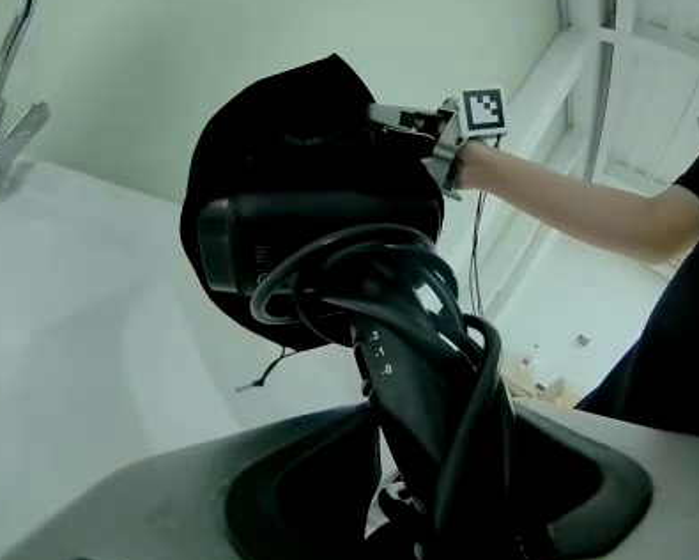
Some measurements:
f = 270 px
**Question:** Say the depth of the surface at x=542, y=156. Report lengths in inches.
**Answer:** Maybe 62.3 inches.

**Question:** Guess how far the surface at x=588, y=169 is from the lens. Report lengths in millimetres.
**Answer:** About 2029 millimetres.

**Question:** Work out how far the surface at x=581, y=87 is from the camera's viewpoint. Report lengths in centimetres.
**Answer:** I'd estimate 115.4 centimetres.

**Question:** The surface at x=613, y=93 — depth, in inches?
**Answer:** It's roughly 42.2 inches from the lens.

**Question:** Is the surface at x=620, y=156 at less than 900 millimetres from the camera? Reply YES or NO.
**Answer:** NO.

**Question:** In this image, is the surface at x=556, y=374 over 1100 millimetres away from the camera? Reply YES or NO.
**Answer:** YES.

